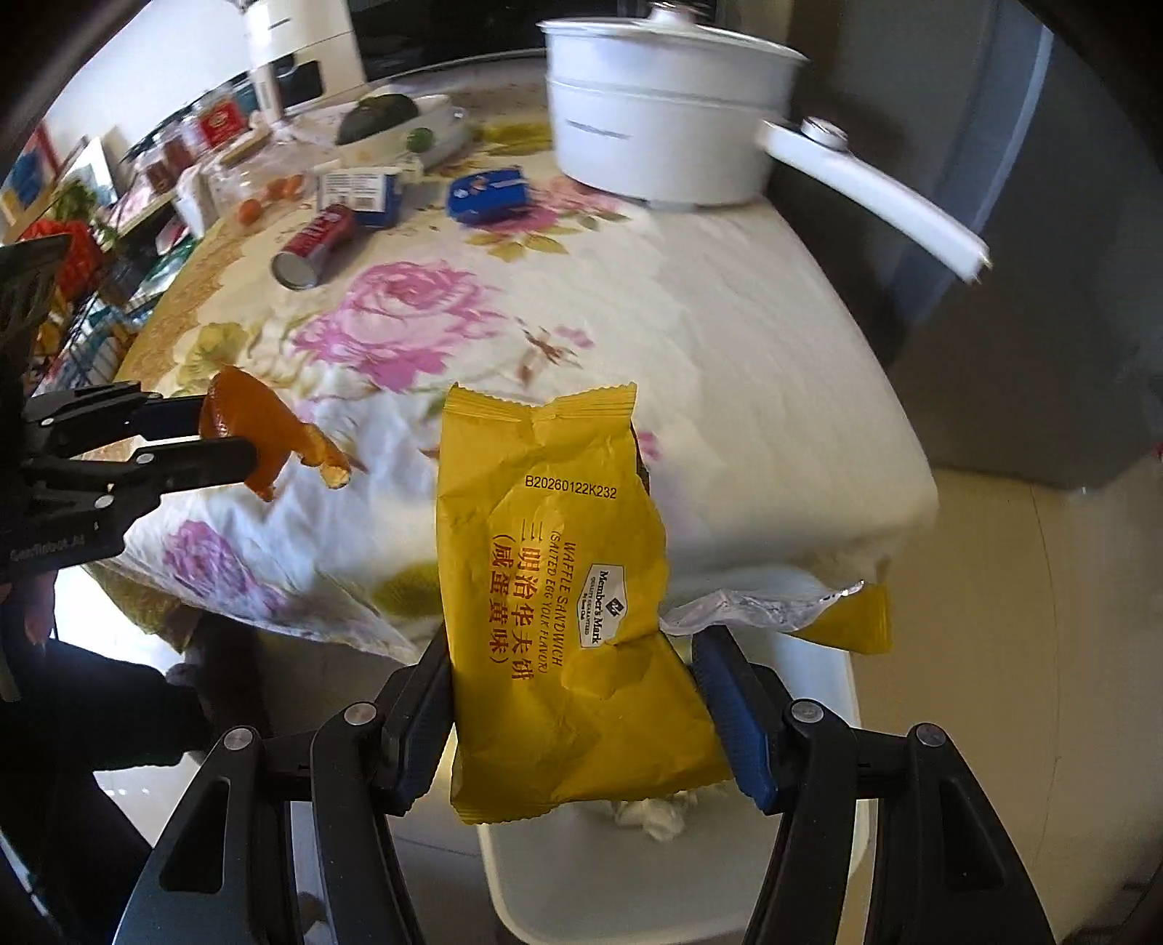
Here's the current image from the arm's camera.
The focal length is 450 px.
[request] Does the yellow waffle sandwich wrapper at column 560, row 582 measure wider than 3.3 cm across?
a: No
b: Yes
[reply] b
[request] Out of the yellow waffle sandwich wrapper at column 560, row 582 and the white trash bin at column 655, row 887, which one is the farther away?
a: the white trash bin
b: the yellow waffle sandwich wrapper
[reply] a
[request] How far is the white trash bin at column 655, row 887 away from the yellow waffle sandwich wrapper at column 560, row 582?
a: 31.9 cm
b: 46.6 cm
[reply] a
